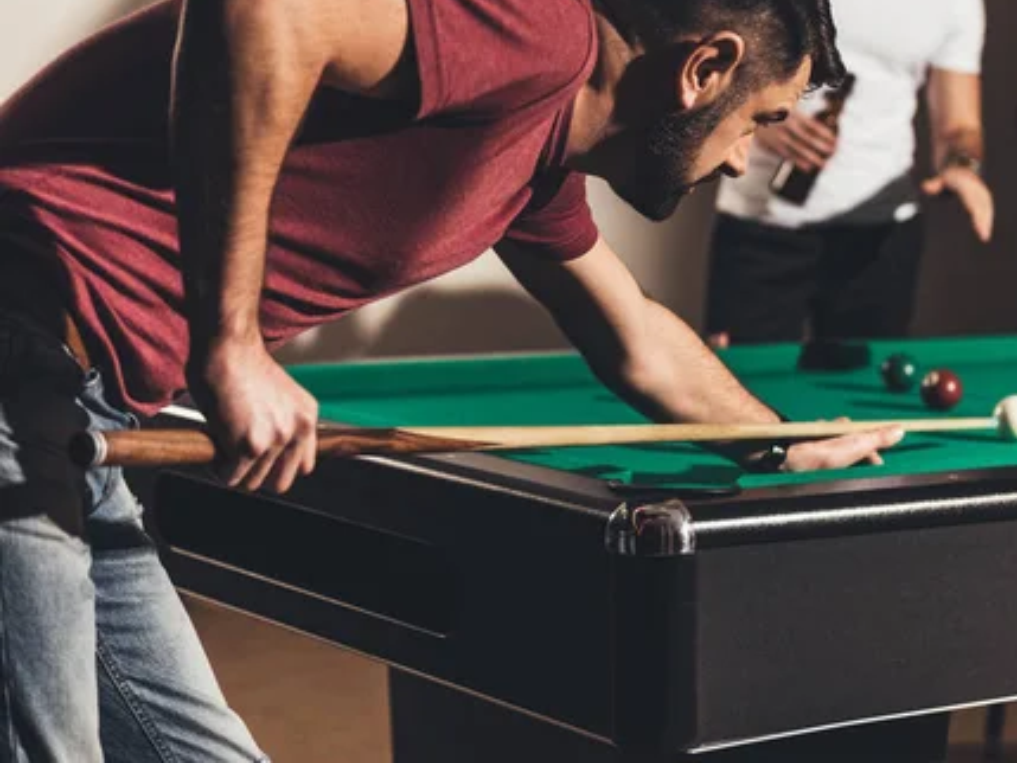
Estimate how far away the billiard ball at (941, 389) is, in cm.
250.6
